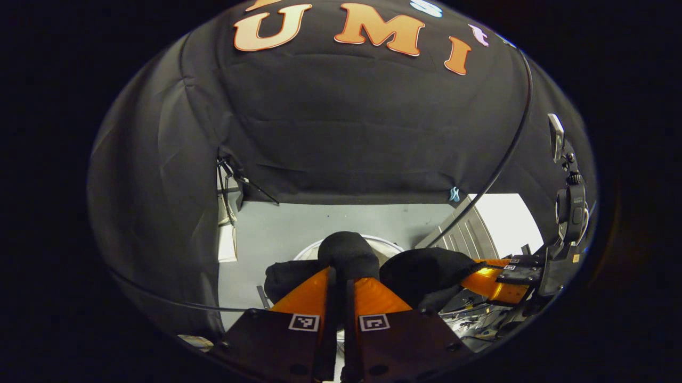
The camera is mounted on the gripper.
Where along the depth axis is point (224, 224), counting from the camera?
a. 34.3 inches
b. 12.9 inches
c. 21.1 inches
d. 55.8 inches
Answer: a
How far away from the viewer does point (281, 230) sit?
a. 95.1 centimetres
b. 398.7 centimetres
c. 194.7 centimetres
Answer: a
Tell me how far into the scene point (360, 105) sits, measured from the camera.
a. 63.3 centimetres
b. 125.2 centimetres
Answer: a
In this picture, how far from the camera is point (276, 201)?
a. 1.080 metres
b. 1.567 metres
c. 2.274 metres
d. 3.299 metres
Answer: a
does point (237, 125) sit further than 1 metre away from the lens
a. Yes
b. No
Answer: b
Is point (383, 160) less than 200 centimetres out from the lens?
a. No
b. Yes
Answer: b
